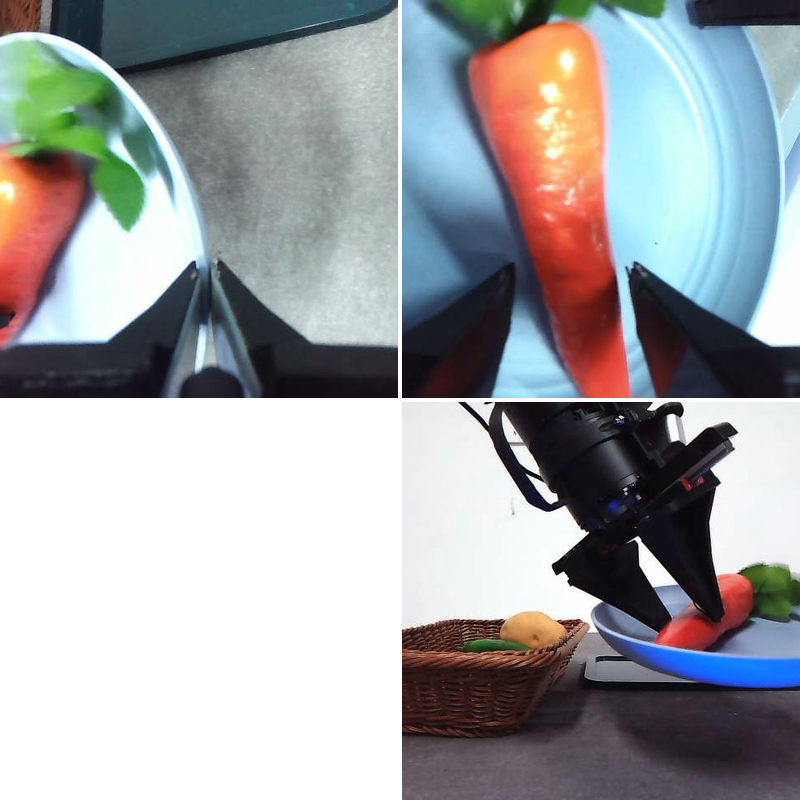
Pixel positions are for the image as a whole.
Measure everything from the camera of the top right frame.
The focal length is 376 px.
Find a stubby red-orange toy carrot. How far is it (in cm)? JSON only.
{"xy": [558, 207], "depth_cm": 12.4}
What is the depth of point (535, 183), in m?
0.123
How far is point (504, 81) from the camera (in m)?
0.117
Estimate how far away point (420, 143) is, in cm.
14.3
